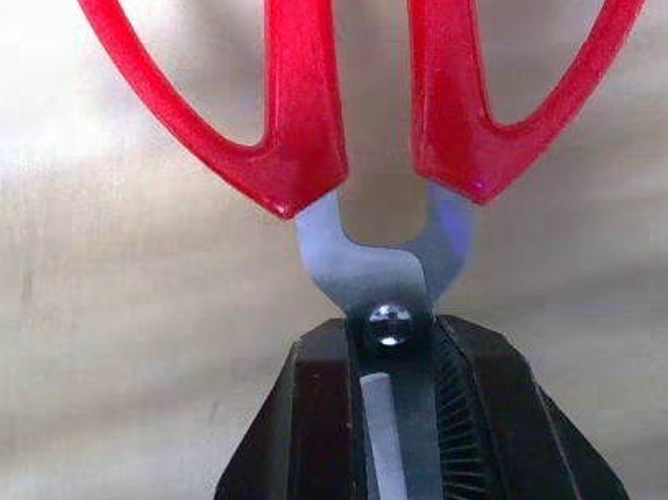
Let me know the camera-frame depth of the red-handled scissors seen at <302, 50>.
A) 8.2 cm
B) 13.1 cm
A

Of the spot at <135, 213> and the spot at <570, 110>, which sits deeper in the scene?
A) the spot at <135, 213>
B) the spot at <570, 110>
A

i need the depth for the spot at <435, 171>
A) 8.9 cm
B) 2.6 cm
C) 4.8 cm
A

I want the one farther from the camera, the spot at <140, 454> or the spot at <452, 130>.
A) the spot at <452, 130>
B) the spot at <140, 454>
B

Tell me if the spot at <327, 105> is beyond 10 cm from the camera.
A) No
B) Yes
A

